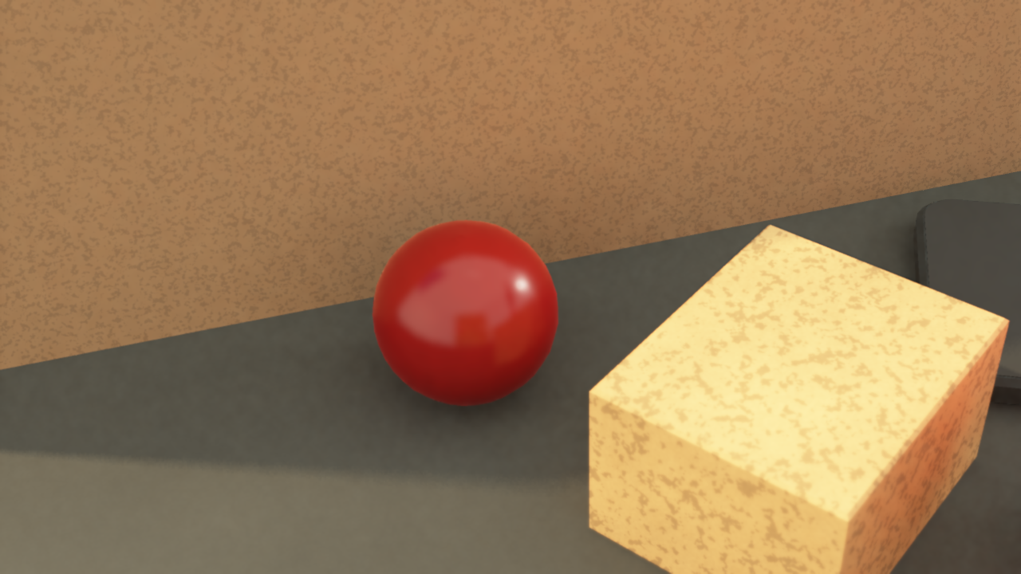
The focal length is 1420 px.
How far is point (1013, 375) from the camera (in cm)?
32.5
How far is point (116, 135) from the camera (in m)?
0.32
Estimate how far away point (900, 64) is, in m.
0.37
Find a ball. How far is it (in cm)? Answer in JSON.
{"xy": [465, 312], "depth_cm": 30.7}
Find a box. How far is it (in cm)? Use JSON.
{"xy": [791, 417], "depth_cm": 27.0}
